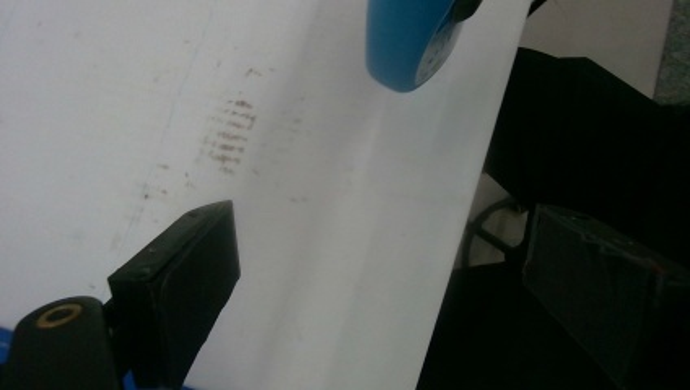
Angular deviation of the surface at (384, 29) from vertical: 13°
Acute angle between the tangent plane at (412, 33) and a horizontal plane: 70°
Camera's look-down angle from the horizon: 84°
